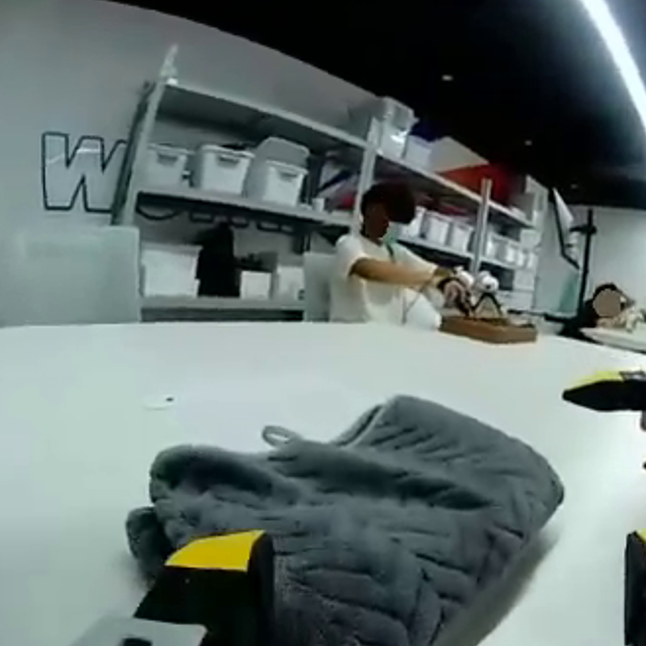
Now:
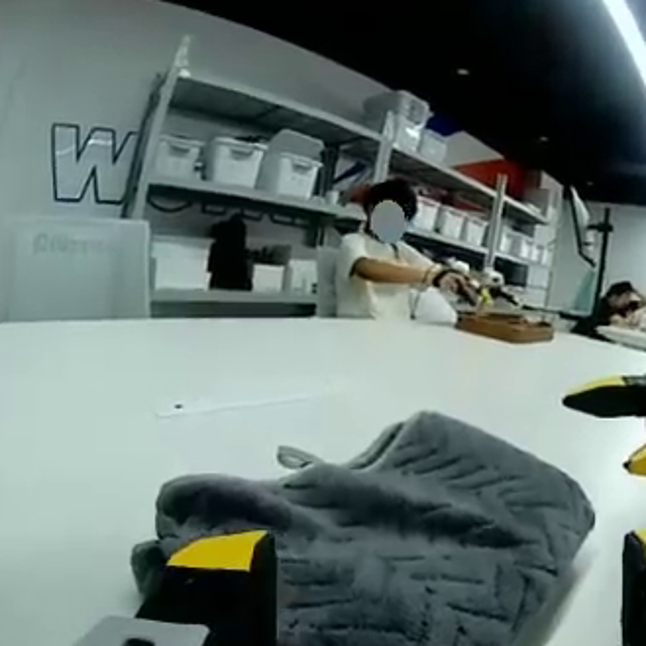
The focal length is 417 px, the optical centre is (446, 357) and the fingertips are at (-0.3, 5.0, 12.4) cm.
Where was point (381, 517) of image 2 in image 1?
[358, 483]
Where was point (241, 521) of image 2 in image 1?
[229, 488]
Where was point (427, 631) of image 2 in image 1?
[393, 575]
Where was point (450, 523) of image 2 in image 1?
[420, 487]
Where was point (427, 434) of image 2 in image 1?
[402, 415]
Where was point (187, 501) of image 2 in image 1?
[177, 469]
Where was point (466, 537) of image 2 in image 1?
[434, 499]
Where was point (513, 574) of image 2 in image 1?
[478, 532]
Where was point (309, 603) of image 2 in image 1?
[286, 552]
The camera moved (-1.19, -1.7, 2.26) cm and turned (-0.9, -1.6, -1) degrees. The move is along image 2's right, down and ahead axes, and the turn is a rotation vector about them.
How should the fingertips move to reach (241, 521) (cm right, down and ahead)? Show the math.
Same point in image 1: (229, 488)
Lens distortion: too large to triangulate
Estimated depth: about 17.9 cm
Right of the camera: about -10.2 cm
Down from the camera: about 8.3 cm
Offset = (right, down, depth) - fingertips = (-10.2, 8.3, 17.9) - (-0.3, 5.0, 12.4) = (-9.9, 3.3, 5.5) cm
Would closing now pinch that exact spot? no
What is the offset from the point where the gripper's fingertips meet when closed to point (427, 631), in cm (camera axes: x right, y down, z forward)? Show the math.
Same point in image 1: (393, 575)
Lens distortion: too large to triangulate
Estimated depth: about 13.4 cm
Right of the camera: about -0.7 cm
Down from the camera: about 10.5 cm
Offset = (right, down, depth) - fingertips = (-0.7, 10.5, 13.4) - (-0.3, 5.0, 12.4) = (-0.4, 5.5, 1.0) cm
Would closing now pinch that exact spot? no
